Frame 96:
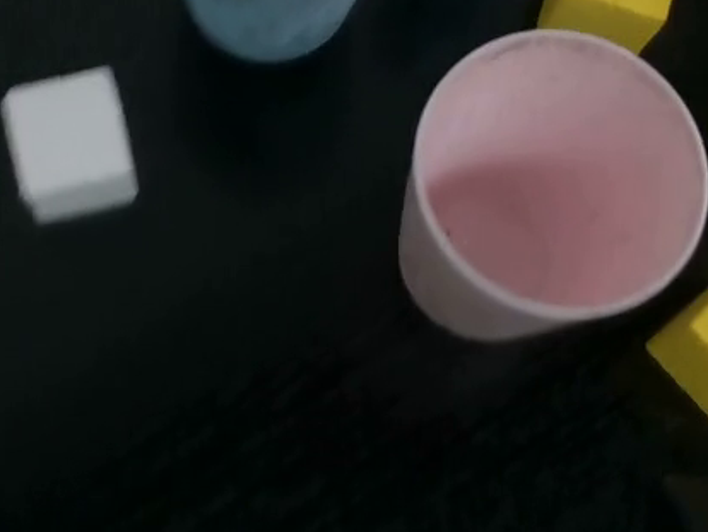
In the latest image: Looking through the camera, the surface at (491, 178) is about 39 centimetres away.
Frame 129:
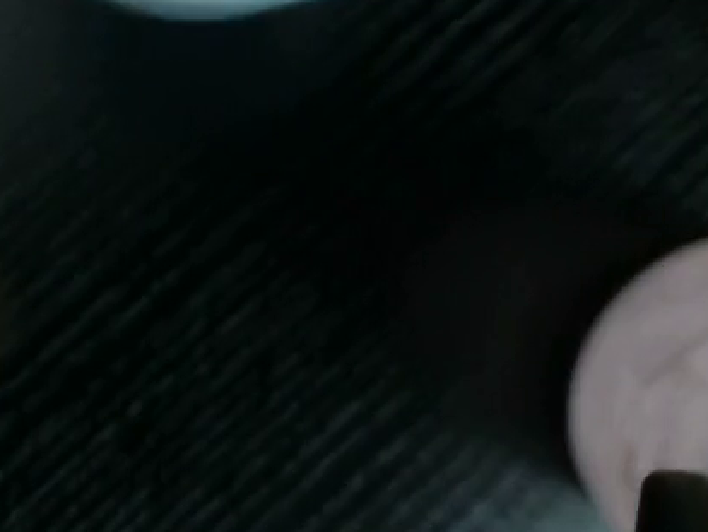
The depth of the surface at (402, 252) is 20 centimetres.
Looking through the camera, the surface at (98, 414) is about 20 centimetres away.
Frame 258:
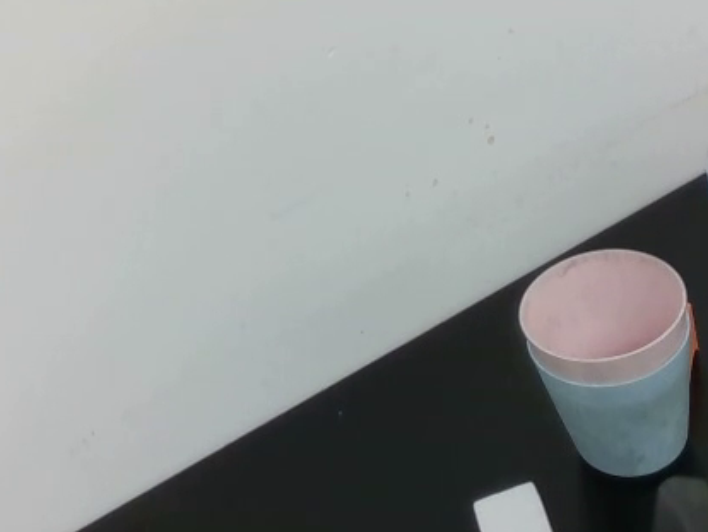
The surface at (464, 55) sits 63 centimetres from the camera.
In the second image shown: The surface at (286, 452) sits 20 centimetres from the camera.
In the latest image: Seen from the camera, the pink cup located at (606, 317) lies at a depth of 56 centimetres.
